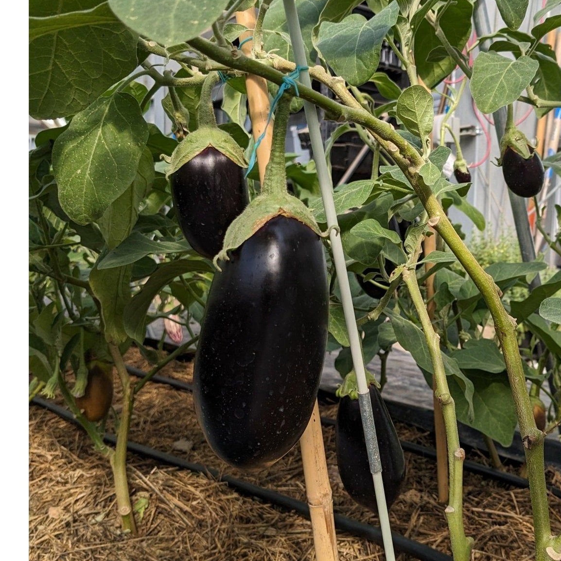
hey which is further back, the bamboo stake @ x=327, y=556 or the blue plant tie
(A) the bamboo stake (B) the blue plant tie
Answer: (A)
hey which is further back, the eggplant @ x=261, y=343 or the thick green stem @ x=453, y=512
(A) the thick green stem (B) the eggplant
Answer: (A)
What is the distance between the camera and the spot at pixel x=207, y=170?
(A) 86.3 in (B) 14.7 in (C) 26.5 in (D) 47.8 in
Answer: (C)
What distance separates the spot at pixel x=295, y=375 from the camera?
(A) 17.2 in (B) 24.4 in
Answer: (B)
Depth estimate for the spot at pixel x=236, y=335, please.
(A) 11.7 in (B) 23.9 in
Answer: (B)
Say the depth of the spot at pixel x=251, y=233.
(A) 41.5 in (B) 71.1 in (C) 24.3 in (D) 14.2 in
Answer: (C)
